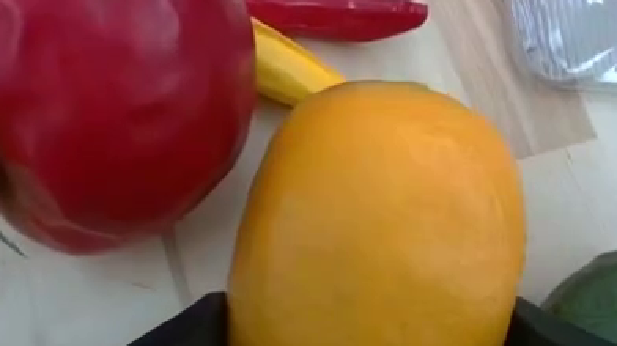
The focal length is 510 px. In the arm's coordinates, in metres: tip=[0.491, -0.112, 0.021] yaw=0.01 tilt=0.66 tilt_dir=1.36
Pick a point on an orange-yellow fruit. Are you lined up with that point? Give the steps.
Orange-yellow fruit: at (373, 272)
Where the gripper would land if lowered vertically: (360, 320)
Offset right in the picture ≈ -0.005 m (measured parallel to the ground, though from here the point appears right of the landing spot)
Offset up in the picture ≈ 0.004 m
Picture right, in the arm's axes = (cos(yaw), sin(yaw)) = (cos(0.01), sin(0.01)) = (1.000, 0.010)
Picture up, in the arm's axes = (-sin(yaw), cos(yaw)) = (-0.010, 1.000)
Move = offset right × picture right + offset up × picture up = -0.005 × (1.000, 0.010) + 0.004 × (-0.010, 1.000) = (-0.005, 0.004) m
New position = tip + move = (0.491, -0.112) + (-0.005, 0.004) = (0.486, -0.108) m
Length of the move = √((-0.005)² + 0.004²) = 0.006 m
Lined up (within 0.02 m)? 0.006 < 0.02, so yes
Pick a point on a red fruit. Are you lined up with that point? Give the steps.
Red fruit: at (55, 85)
Where the gripper would land if lowered vertically: (360, 320)
Offset right in the picture ≈ -0.054 m
Offset up in the picture ≈ 0.029 m
Picture right, in the arm's axes = (cos(yaw), sin(yaw)) = (cos(0.01), sin(0.01)) = (1.000, 0.010)
Picture up, in the arm's axes = (-sin(yaw), cos(yaw)) = (-0.010, 1.000)
Move = offset right × picture right + offset up × picture up = -0.054 × (1.000, 0.010) + 0.029 × (-0.010, 1.000) = (-0.054, 0.028) m
New position = tip + move = (0.491, -0.112) + (-0.054, 0.028) = (0.437, -0.084) m
Length of the move = √((-0.054)² + 0.028²) = 0.061 m
Lined up (within 0.02 m)? 0.061 ≥ 0.02, so no
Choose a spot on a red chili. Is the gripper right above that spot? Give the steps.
Red chili: at (332, 7)
Where the gripper would land if lowered vertically: (360, 320)
Offset right in the picture ≈ -0.003 m
Offset up in the picture ≈ 0.086 m
Picture right, in the arm's axes = (cos(yaw), sin(yaw)) = (cos(0.01), sin(0.01)) = (1.000, 0.010)
Picture up, in the arm's axes = (-sin(yaw), cos(yaw)) = (-0.010, 1.000)
Move = offset right × picture right + offset up × picture up = -0.003 × (1.000, 0.010) + 0.086 × (-0.010, 1.000) = (-0.004, 0.086) m
New position = tip + move = (0.491, -0.112) + (-0.004, 0.086) = (0.487, -0.026) m
Length of the move = √((-0.004)² + 0.086²) = 0.086 m
Lined up (within 0.02 m)? 0.086 ≥ 0.02, so no
